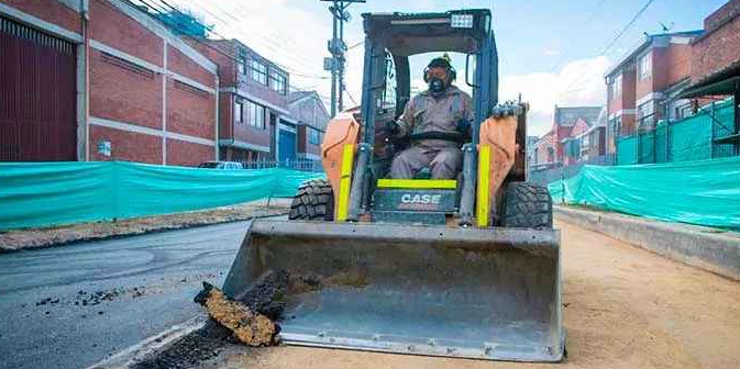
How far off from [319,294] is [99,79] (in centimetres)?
1995

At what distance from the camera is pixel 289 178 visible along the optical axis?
21.0m

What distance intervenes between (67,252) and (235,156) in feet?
89.2

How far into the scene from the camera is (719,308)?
4.57m

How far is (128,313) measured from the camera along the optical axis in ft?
14.2

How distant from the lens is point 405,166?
493 centimetres

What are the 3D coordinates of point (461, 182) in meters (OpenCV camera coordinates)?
(0.82, -0.01, 4.59)

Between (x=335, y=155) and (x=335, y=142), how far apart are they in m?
0.13

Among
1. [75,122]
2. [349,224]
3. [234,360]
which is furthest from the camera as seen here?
[75,122]

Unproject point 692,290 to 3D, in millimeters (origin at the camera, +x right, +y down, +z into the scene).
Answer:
(3439, 1133, 5353)

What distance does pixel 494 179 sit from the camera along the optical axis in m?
4.36

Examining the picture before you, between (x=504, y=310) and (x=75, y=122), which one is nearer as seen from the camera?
(x=504, y=310)

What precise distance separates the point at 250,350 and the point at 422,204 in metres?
1.90

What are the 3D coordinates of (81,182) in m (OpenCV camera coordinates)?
(-5.62, -0.03, 10.35)

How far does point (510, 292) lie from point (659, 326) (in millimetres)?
1377

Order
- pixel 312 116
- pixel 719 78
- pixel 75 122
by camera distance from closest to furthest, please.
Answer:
pixel 719 78 < pixel 75 122 < pixel 312 116

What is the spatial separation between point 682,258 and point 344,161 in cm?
567

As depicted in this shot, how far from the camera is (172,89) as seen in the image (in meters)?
26.2

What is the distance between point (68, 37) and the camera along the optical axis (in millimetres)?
18629

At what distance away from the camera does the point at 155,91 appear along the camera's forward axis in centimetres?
2481

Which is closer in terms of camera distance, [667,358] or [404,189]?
[667,358]

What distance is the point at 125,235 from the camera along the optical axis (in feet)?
32.8

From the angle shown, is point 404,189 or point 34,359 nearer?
point 34,359
